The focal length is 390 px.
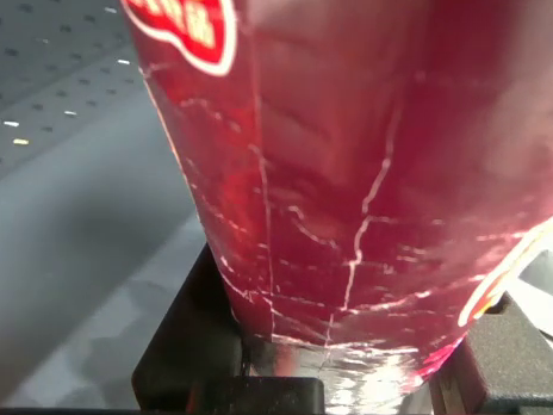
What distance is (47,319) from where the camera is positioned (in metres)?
0.271

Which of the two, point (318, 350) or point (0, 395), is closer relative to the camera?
point (318, 350)

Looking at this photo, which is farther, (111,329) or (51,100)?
(51,100)

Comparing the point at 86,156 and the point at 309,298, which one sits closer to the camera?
the point at 309,298

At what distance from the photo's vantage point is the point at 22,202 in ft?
1.090

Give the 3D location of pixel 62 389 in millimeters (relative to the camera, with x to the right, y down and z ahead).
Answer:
(-129, 110, 244)

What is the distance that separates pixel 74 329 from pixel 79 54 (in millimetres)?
243

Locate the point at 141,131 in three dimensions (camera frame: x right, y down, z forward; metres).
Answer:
(-0.137, -0.077, 0.414)

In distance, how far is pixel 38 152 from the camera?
0.367 metres

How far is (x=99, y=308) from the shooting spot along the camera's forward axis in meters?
0.279

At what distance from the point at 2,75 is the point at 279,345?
13.34 inches

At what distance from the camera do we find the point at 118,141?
399mm

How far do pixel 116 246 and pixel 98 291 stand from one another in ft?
0.130

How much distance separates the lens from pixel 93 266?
30.0cm

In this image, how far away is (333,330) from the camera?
67mm

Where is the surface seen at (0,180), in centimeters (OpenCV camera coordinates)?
(-23.1, -2.2, 34.4)

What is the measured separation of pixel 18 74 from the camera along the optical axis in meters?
0.322

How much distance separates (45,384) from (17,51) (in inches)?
9.62

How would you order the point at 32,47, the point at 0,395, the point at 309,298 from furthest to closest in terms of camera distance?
the point at 32,47 → the point at 0,395 → the point at 309,298

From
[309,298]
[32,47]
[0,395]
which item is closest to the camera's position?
[309,298]

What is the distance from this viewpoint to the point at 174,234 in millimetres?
327

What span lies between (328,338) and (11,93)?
1.159 ft

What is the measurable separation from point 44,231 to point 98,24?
198mm
